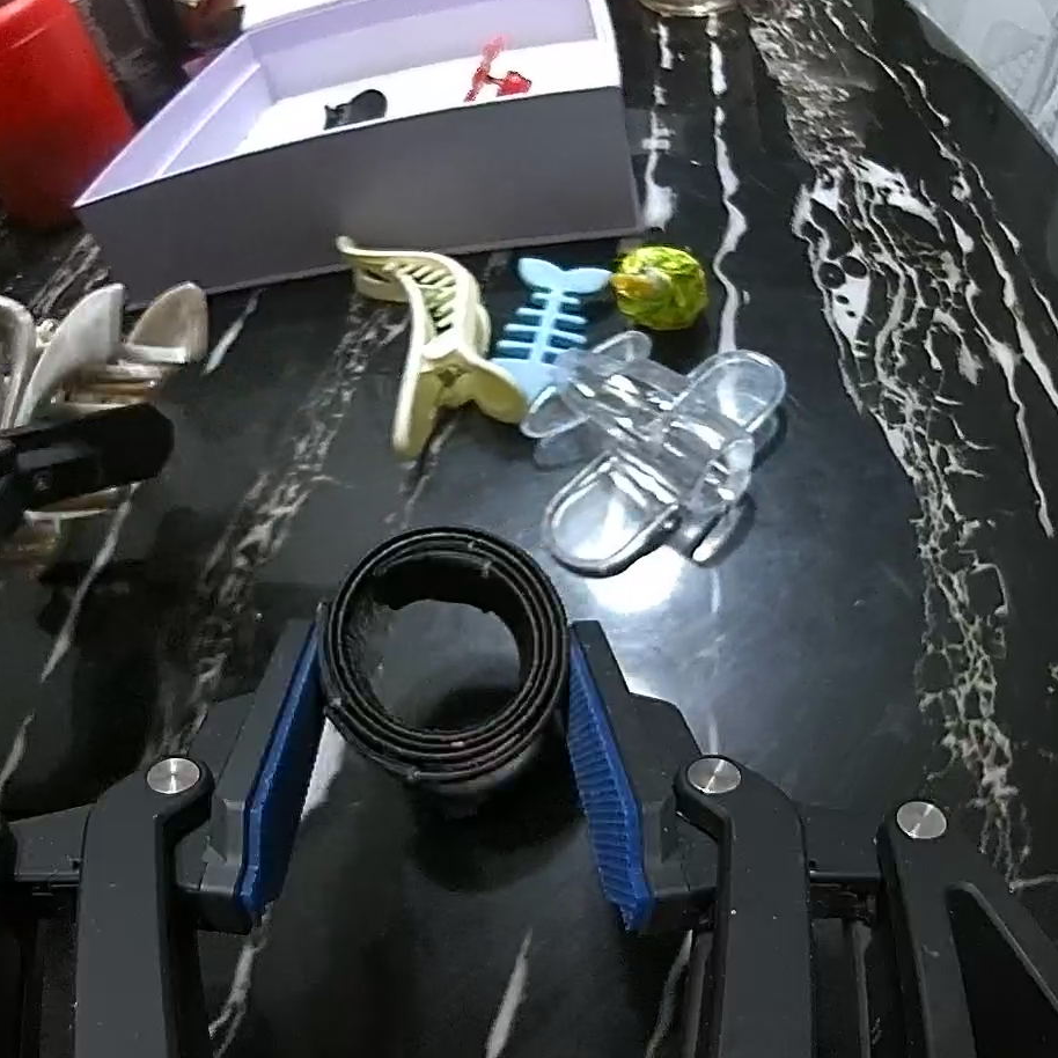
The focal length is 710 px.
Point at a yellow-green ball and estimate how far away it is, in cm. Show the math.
Pixel: (661, 288)
Edge pixels: (660, 245), (660, 330)
Apparent span = 330 - 245 = 85 px
Real span: about 2.4 cm
Distance = focal length * real span / apparent span = 710 * 2.4 / 85 = 20.0 cm
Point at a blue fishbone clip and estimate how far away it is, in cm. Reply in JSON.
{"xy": [545, 325], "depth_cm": 20.6}
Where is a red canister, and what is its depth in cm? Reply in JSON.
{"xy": [24, 74], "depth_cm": 32.6}
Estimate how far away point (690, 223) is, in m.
0.237
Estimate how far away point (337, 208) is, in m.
0.247
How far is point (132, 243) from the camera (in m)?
0.268
